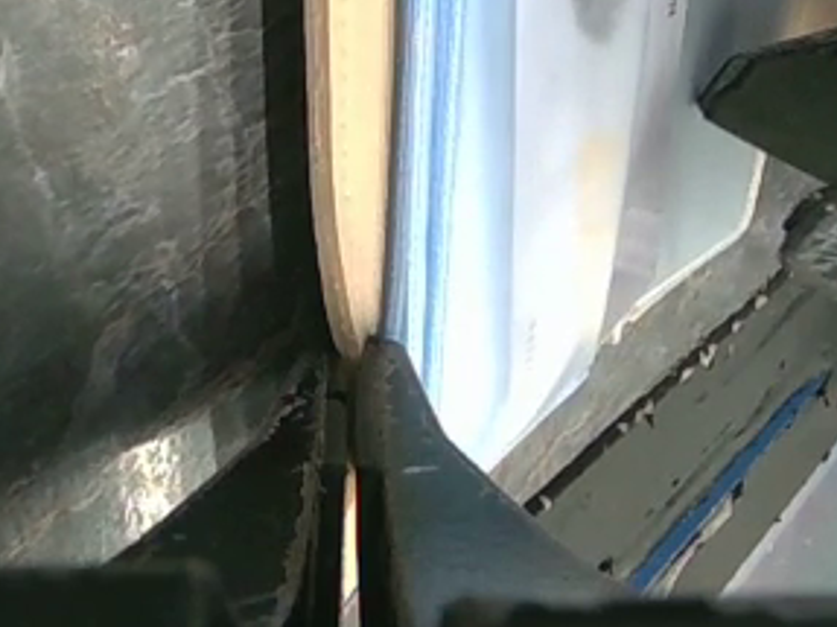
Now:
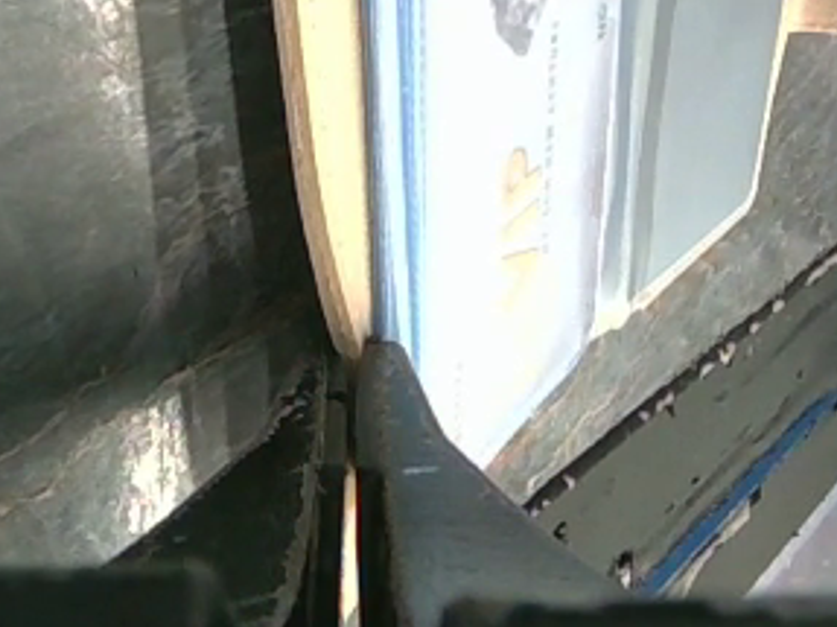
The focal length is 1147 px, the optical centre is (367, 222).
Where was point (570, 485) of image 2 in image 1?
[546, 506]
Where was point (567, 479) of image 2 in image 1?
[543, 501]
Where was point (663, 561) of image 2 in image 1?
[643, 564]
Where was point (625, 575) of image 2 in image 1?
[609, 579]
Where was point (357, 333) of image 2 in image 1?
moved
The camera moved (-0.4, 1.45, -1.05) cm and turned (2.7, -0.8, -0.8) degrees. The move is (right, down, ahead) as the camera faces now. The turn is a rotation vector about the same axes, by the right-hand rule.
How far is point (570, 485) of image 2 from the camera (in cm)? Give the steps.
In image 1: (546, 506)
Lens distortion: small
Without the rotation = (546, 506) rotated by (-2.7, 0.8, 0.8) degrees = (560, 567)
Shift in y = 567 - 485 = 82 px
Pixels from centre = 567 - 222 = 345 px
Depth = (focal length × move down - pixels from centre × move ahead) / shift = (1147 × 1.45 - 345 × (-1.05)) / 82 = (1663.15 - (-362.25)) / 82 = 2025.4 / 82 = 24.7 cm
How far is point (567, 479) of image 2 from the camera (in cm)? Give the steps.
In image 1: (543, 501)
Lens distortion: small
Without the rotation = (543, 501) rotated by (-2.7, 0.8, 0.8) degrees = (557, 562)
Shift in y = 562 - 479 = 83 px
Pixels from centre = 562 - 222 = 340 px
Depth = (focal length × move down - pixels from centre × move ahead) / shift = (1147 × 1.45 - 340 × (-1.05)) / 83 = (1663.15 - (-357)) / 83 = 2020.15 / 83 = 24.3 cm
